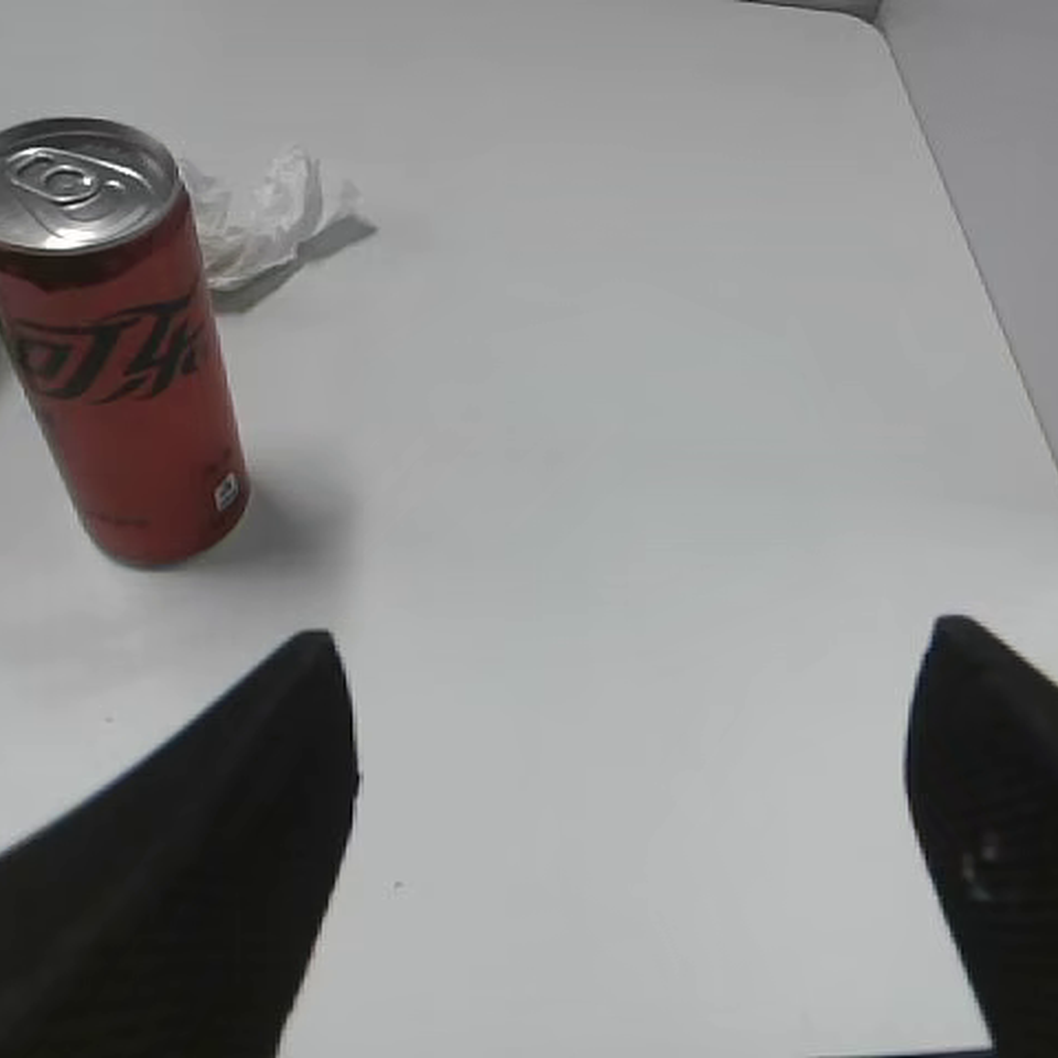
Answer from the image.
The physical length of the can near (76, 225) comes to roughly 14.5 centimetres.
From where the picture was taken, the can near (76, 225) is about 27.2 centimetres away.
